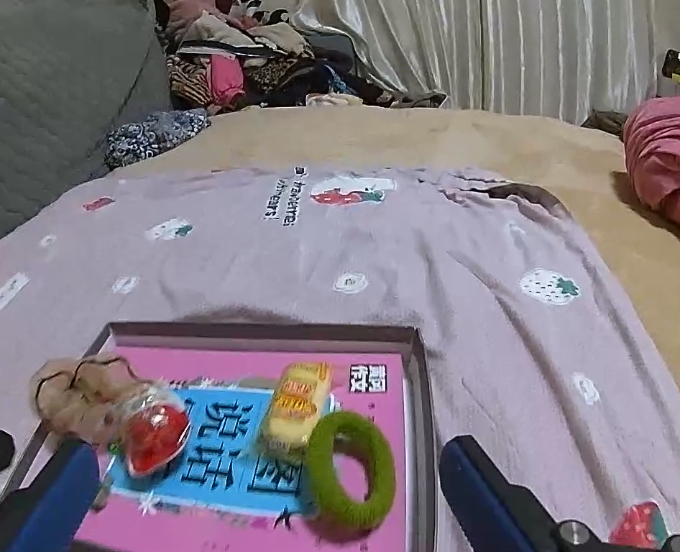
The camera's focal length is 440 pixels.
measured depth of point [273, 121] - 1338 millimeters.
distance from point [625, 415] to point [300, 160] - 799 millimeters.
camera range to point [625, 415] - 311 millimeters.
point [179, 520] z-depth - 255 millimeters.
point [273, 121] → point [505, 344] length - 1151 millimeters.
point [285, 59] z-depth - 1741 millimeters.
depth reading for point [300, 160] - 939 millimeters.
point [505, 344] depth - 395 millimeters.
